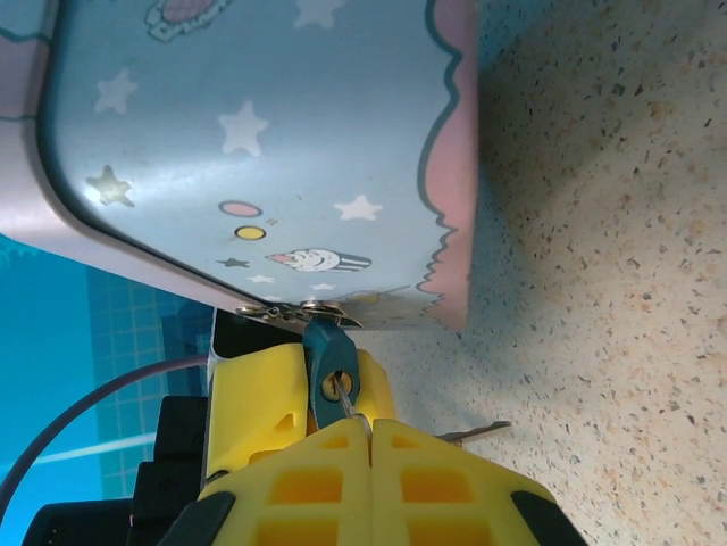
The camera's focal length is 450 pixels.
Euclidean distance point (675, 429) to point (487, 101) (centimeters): 15
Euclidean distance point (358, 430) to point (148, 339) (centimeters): 75
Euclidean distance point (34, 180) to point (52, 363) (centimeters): 79
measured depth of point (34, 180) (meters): 0.07
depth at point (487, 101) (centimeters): 20
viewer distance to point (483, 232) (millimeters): 226
